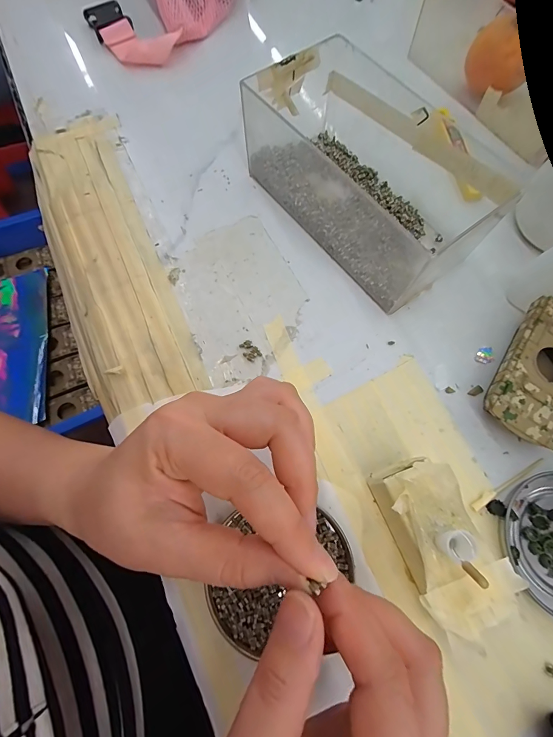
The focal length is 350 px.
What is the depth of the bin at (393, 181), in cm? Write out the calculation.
Opposite edges: (271, 65), (466, 258)
Real size ≈ 20.1 cm
Size in the image = √((466 − 271)² + (258 − 65)²) = 274 px
Depth = focal length × real size ÷ size in the image = 350 × 20.1 ÷ 274 = 25.7 cm
